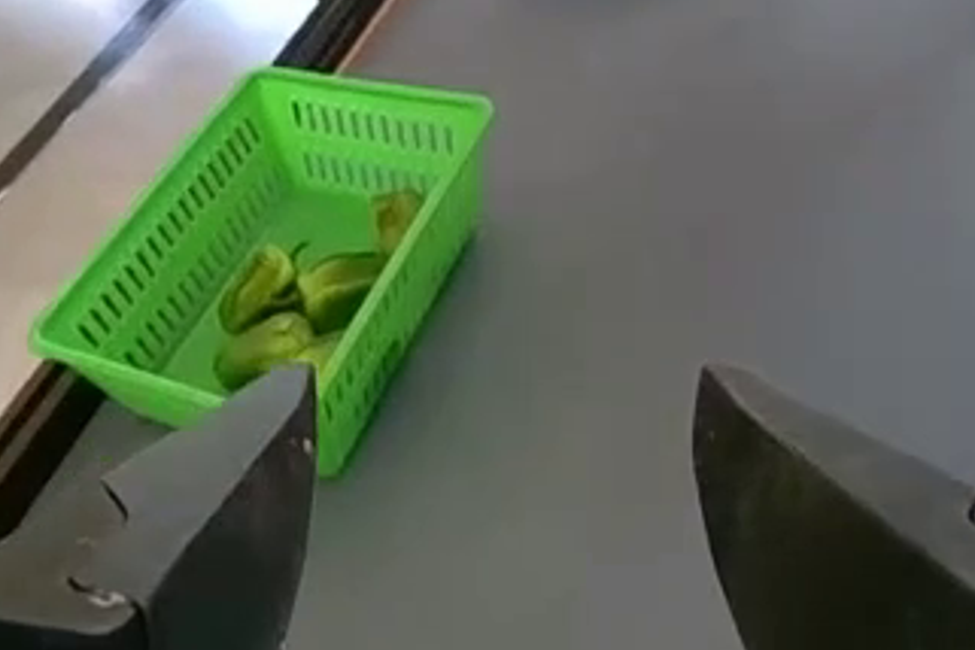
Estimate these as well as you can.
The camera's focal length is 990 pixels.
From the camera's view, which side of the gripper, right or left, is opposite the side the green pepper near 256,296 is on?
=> Right
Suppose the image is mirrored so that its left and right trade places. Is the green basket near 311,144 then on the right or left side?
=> Right
